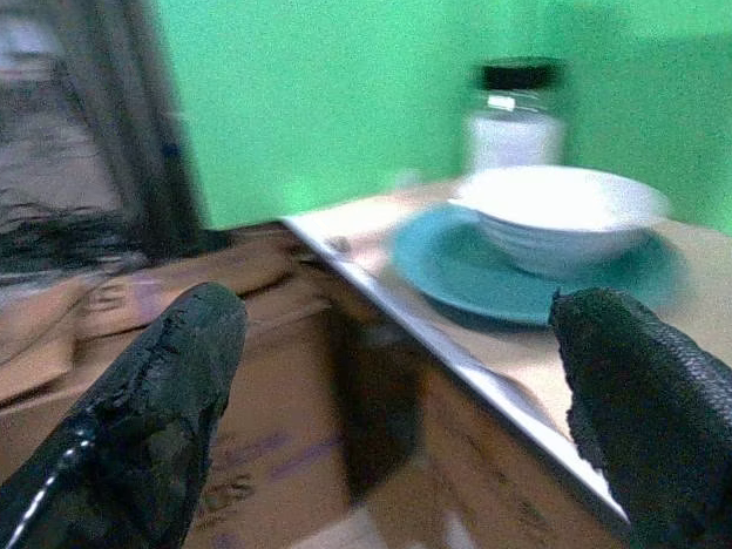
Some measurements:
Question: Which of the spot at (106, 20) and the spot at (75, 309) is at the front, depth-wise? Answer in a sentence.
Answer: Between the spot at (106, 20) and the spot at (75, 309), the one more in the foreground is the spot at (75, 309).

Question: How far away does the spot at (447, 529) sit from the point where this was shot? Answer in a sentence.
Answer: The spot at (447, 529) has a depth from the camera of 71.9 cm.

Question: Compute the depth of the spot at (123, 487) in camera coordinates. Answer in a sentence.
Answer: Measured from the camera, the spot at (123, 487) is 6.0 cm away.

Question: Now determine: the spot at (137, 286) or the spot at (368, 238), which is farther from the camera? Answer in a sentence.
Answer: Checking the spot at (137, 286) against the spot at (368, 238), the farther from the camera turns out to be the spot at (137, 286).

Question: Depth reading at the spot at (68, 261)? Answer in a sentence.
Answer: From the viewpoint of this photo, the spot at (68, 261) is 101.0 cm away.

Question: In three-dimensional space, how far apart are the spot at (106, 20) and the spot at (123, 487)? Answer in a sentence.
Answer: The distance from the spot at (106, 20) to the spot at (123, 487) is 133.0 cm.

